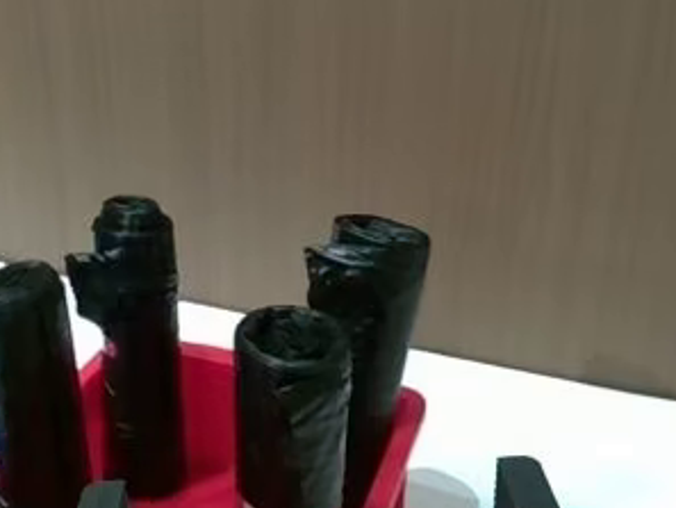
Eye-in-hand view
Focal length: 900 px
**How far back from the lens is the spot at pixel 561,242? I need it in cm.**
57.2 cm.

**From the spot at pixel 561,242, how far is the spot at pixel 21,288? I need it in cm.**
35.0 cm.

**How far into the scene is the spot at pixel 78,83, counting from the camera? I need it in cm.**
64.3 cm.

